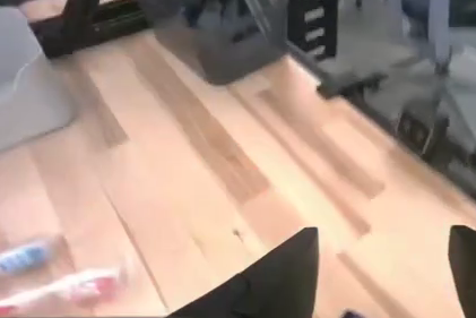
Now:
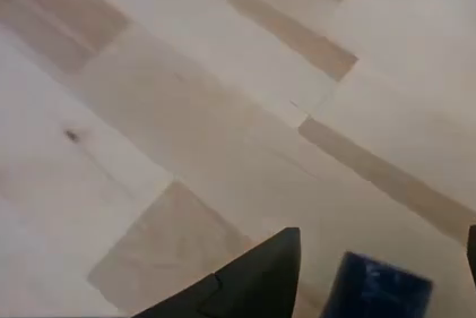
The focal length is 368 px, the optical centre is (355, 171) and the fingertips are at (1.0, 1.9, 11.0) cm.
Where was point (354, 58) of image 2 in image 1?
[370, 227]
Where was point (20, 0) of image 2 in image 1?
[226, 164]
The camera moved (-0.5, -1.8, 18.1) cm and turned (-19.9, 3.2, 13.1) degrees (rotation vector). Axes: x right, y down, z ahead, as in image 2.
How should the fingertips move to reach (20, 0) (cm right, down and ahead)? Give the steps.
Same point in image 1: (226, 164)
Lens distortion: small
Without the rotation = (226, 164) rotated by (19.9, -3.2, -13.1) degrees = (181, 65)
Parallax in x = 181 − 20 = 161 px
Pixels from centre = 181 − 355 = -174 px
Depth = (focal length × move right − pixels from centre × move ahead) / parallax = (368 × (-0.5) − (-174) × 18.1) / 161 = (-184 − (-3149.4)) / 161 = 2965.4 / 161 = 18.4 cm
Right of the camera ≈ -16.9 cm
Down from the camera ≈ -8.6 cm
From the fingertips = (right, down, depth) − fingertips = (-16.9, -8.6, 18.4) − (1.0, 1.9, 11.0) = (-17.9, -10.5, 7.4) cm
Would the fingertips close on that exact spot? no
